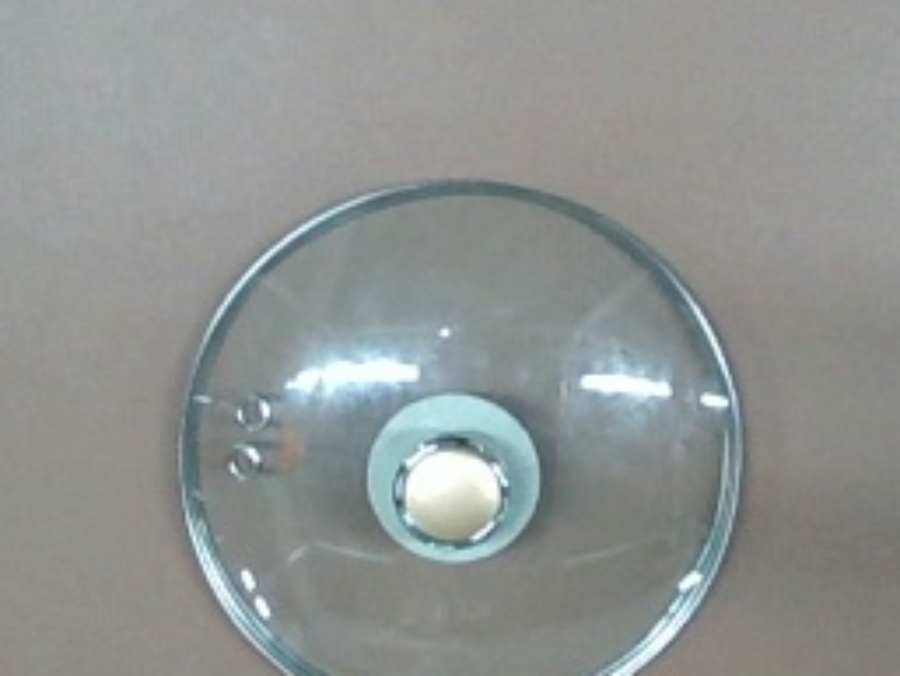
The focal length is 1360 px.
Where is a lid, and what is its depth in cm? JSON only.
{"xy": [467, 425], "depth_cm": 54.5}
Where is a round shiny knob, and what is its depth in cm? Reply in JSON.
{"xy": [450, 495], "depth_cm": 52.2}
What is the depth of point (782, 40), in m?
0.559
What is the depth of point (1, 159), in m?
0.575
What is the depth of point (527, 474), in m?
0.555
